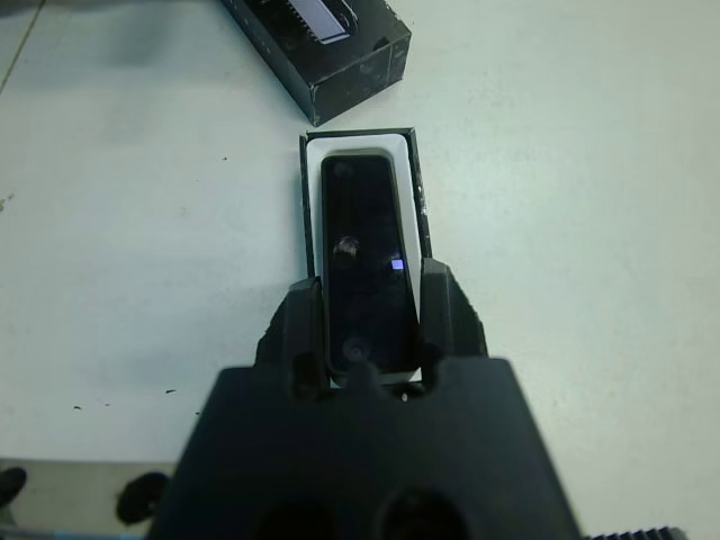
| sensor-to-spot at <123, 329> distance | 14.1 cm |
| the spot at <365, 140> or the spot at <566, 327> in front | The spot at <365, 140> |
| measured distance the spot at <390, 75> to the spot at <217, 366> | 15.8 cm |
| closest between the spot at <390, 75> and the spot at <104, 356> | The spot at <104, 356> |
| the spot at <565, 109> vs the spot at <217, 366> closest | The spot at <217, 366> |
